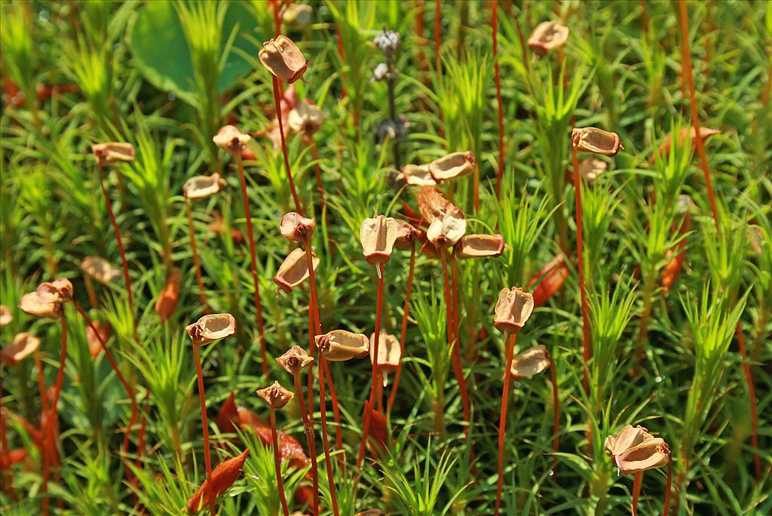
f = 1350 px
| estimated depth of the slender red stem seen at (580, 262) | 13 cm |
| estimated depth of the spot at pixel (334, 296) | 14 cm |
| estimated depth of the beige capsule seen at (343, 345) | 12 cm |
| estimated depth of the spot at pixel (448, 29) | 17 cm |
